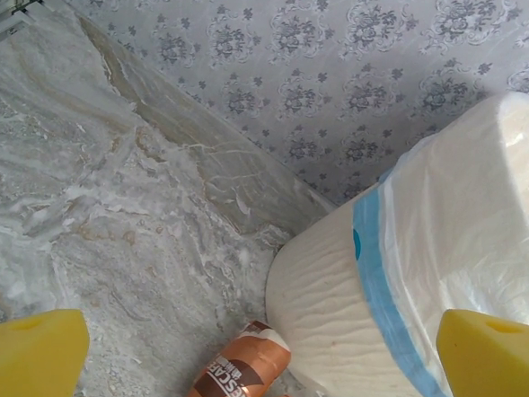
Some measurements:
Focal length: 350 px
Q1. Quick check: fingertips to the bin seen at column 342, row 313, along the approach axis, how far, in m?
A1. 0.171 m

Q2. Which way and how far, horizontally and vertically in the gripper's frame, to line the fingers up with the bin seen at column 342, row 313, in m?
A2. 0.073 m to the right, then 0.157 m down

